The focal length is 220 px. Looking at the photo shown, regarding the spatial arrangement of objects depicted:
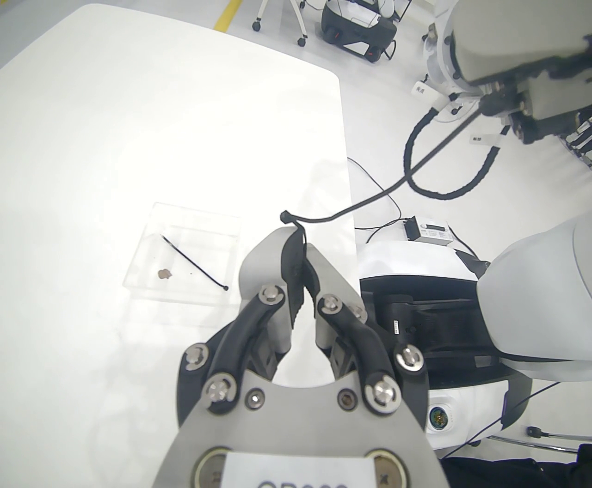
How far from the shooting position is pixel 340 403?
60 millimetres

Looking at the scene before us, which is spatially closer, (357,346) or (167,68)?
(357,346)

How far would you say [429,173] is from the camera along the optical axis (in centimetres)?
162.8

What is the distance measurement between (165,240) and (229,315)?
117mm

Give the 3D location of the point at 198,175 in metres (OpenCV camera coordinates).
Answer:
(-0.145, -0.097, 0.309)

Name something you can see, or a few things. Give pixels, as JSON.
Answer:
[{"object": "zip tie", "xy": [369, 200]}, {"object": "clear tray", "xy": [138, 258]}]

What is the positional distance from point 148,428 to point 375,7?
2.969m

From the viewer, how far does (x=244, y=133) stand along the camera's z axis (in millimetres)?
369

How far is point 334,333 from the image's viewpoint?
82 millimetres

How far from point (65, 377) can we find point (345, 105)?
1990 millimetres

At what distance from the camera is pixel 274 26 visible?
6.206 ft

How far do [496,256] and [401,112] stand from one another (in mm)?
1382

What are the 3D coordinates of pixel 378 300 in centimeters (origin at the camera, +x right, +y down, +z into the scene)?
(25.1, 18.3, 71.7)

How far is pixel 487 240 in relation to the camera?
4.851 ft

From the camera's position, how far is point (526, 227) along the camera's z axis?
1687 mm

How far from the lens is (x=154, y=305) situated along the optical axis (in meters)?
0.226

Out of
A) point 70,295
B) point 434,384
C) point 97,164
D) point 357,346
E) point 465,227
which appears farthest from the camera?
point 465,227

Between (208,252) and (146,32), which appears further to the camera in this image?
(146,32)
